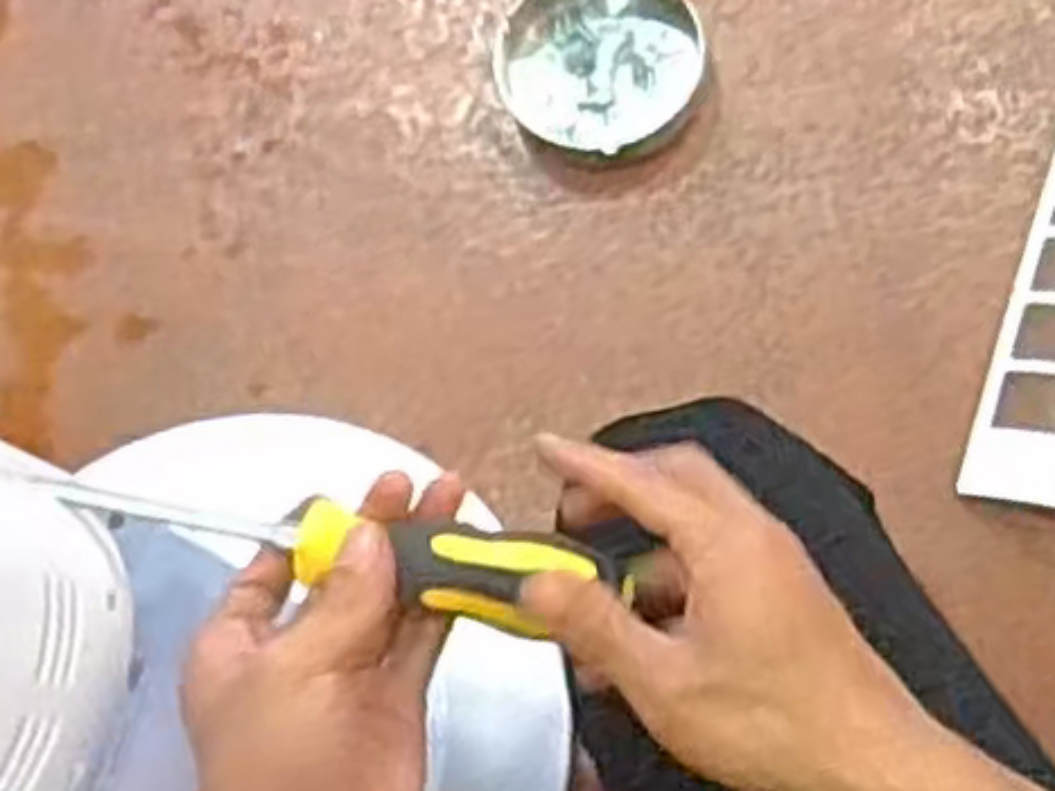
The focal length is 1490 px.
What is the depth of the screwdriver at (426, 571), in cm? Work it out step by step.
Edges: (41, 484), (634, 579)
Real size across the line of sight ≈ 19.3 cm
Size in pixels = √((634 − 41)² + (579 − 484)²) = 601 px
Distance from the camera = focal length × real size / size in pixels = 1490 × 19.3 / 601 = 47.8 cm
